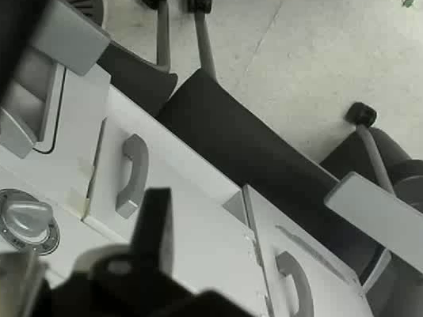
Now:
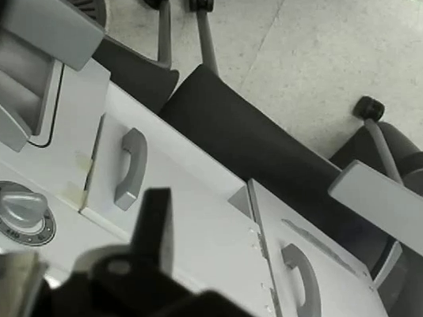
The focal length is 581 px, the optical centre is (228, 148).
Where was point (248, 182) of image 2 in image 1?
[243, 187]
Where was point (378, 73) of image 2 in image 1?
[371, 79]
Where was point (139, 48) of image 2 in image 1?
[137, 49]
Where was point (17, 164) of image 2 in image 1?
[23, 171]
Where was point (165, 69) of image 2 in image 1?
[164, 73]
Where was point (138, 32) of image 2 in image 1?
[135, 31]
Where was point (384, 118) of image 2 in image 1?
[376, 124]
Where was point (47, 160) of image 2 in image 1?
[50, 167]
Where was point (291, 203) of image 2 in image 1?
[284, 209]
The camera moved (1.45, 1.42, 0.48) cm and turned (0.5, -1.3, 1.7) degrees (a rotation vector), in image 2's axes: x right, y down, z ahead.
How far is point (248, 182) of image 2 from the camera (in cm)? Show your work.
Same point in image 1: (243, 187)
Lens distortion: small
Without the rotation = (243, 187) rotated by (-0.5, 1.3, -1.7) degrees = (257, 191)
Parallax in x = 257 − 248 = 9 px, too small to triangulate
Estimated depth ≈ 85.6 cm
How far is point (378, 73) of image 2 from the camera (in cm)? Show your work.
Same point in image 1: (371, 79)
Lens distortion: small
Without the rotation = (371, 79) rotated by (-0.5, 1.3, -1.7) degrees = (383, 79)
Parallax in y = 79 − 73 = 6 px, too small to triangulate
Estimated depth ≈ 135.0 cm
